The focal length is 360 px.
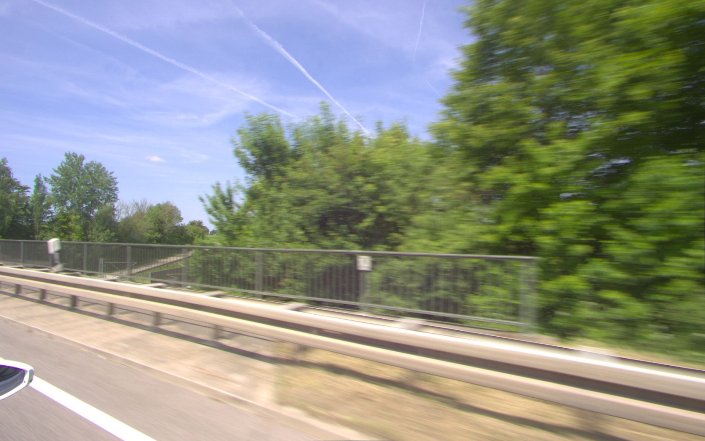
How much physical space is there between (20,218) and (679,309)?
6608cm

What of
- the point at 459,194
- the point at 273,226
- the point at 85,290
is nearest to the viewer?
the point at 85,290

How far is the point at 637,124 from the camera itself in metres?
4.43

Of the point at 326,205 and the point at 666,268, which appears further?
the point at 326,205

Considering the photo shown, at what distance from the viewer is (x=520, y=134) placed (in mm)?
6189

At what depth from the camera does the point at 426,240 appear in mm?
6899

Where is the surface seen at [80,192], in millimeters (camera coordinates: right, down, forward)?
(-43204, -5378, 57259)

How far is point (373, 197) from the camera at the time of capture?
878 cm

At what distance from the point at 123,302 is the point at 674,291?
7.18 metres

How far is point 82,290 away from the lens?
5.66 meters

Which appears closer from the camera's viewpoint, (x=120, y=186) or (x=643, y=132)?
(x=643, y=132)

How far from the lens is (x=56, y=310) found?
6317 millimetres

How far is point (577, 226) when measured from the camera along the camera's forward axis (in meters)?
5.37

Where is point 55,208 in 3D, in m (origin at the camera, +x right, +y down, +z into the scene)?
(-43.75, -2.65, 53.06)

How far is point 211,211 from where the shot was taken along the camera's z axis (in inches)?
496

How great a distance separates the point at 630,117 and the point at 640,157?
102 centimetres

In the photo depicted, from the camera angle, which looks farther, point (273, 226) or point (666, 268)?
point (273, 226)

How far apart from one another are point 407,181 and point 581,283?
170 inches

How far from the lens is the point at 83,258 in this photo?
11091 mm

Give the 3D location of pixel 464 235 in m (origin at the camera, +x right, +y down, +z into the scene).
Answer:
(2.20, 0.15, 7.12)

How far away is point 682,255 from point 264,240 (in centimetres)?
870

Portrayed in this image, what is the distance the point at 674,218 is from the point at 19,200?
55867mm

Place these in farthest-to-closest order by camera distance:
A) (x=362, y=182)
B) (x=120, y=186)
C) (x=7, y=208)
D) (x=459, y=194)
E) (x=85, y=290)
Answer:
(x=120, y=186)
(x=7, y=208)
(x=362, y=182)
(x=459, y=194)
(x=85, y=290)
